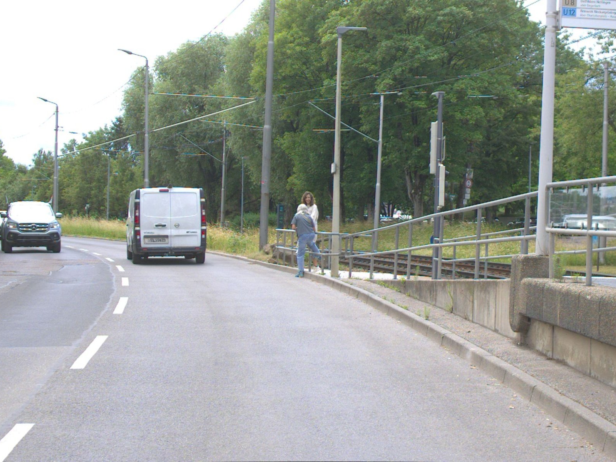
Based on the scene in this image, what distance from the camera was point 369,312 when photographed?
1909 cm

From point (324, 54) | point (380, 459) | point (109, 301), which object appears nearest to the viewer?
point (380, 459)

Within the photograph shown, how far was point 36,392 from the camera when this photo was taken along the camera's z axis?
1068 cm

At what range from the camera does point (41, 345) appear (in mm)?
14404

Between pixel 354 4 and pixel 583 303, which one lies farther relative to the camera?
pixel 354 4

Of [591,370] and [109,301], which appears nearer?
[591,370]

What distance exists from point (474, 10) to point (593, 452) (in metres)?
60.3

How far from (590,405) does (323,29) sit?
6971cm

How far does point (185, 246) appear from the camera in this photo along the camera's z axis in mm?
32634

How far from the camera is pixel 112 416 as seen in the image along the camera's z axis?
31.3ft

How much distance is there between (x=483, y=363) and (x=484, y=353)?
251 millimetres

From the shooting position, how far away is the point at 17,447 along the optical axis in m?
8.36

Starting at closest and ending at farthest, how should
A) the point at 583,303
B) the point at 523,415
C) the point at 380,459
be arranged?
the point at 380,459, the point at 523,415, the point at 583,303

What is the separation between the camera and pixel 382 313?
1877cm

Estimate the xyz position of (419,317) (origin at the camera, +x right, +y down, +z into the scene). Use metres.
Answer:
(1.42, 1.09, 16.82)

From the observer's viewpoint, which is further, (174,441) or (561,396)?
(561,396)

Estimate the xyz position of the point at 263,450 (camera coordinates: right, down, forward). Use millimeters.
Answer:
(-277, 1364, 8273)

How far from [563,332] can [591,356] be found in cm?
58

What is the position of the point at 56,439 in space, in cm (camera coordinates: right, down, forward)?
(-164, 135, 862)

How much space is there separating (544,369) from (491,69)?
62.6 meters

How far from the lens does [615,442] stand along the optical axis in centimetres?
800

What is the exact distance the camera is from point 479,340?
45.4ft

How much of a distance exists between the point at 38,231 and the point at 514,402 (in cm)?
3647
